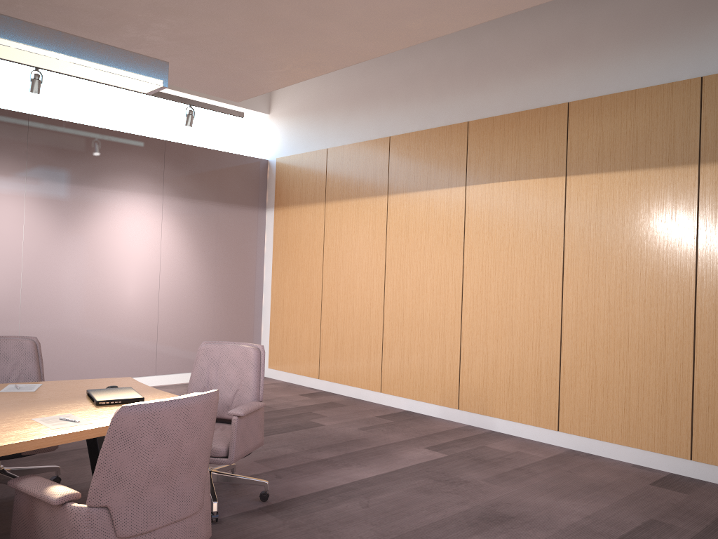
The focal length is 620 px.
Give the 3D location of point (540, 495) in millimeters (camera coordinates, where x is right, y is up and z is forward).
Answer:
(1215, -1516, 4168)

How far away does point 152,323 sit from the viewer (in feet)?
25.0

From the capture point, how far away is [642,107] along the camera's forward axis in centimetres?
505

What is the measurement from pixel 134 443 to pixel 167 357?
19.2 feet

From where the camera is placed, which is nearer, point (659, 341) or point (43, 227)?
point (659, 341)

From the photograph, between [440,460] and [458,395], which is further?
[458,395]

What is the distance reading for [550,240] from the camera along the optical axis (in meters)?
5.59

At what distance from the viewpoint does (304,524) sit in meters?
3.54

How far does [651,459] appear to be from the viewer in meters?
4.91

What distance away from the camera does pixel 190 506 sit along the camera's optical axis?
93.8 inches

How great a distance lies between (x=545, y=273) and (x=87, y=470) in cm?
404

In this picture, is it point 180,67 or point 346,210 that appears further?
point 346,210

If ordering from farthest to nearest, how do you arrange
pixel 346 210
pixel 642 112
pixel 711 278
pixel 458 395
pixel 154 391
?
pixel 346 210 > pixel 458 395 > pixel 642 112 > pixel 711 278 > pixel 154 391

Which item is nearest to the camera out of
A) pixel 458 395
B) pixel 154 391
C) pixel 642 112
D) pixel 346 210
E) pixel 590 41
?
pixel 154 391

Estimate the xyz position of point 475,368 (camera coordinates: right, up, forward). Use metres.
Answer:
(1.14, -0.98, 6.13)

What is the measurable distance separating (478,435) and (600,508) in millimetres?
1841

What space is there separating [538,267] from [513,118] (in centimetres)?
145

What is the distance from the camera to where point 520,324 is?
228 inches

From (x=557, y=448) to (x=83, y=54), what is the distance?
466 cm

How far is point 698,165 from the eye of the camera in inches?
186

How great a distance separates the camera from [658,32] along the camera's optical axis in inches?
196

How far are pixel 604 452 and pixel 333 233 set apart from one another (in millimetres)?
3986

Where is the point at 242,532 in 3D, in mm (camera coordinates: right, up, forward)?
(-635, -1438, 3405)
